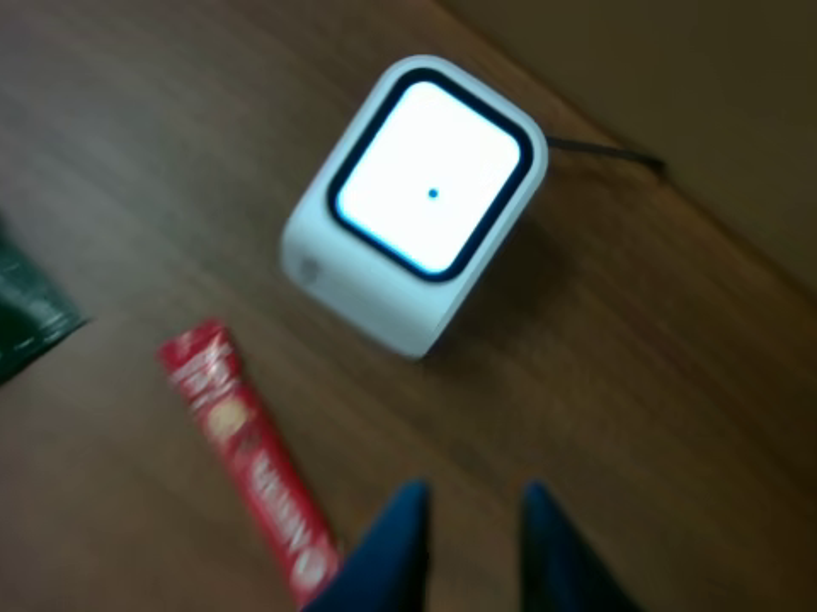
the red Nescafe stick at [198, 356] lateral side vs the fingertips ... left
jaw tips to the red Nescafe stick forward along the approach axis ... 0.170 m
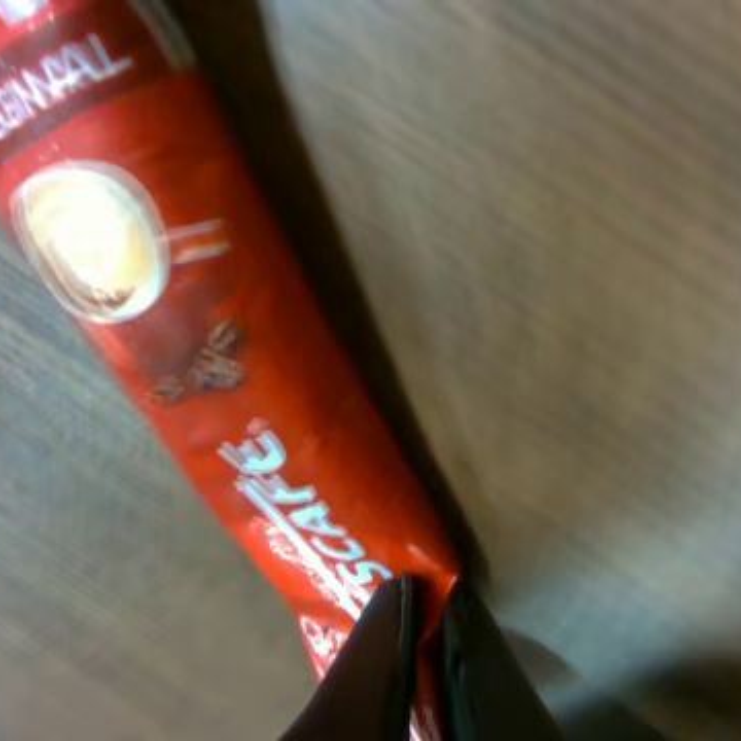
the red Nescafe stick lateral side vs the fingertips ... left
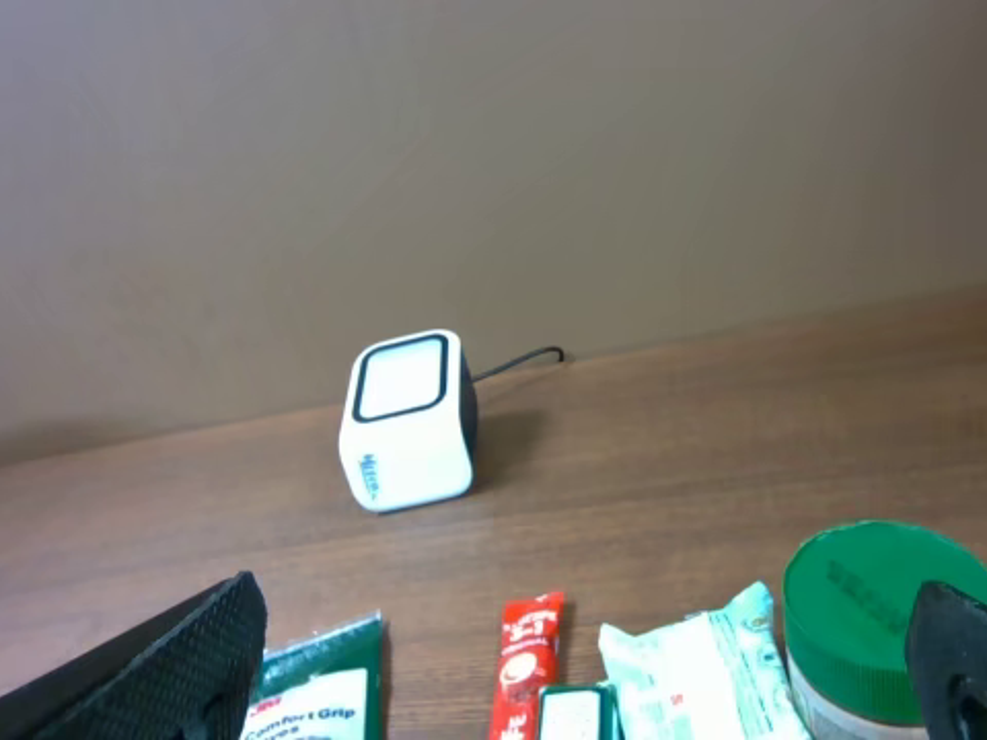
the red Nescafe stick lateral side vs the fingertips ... left
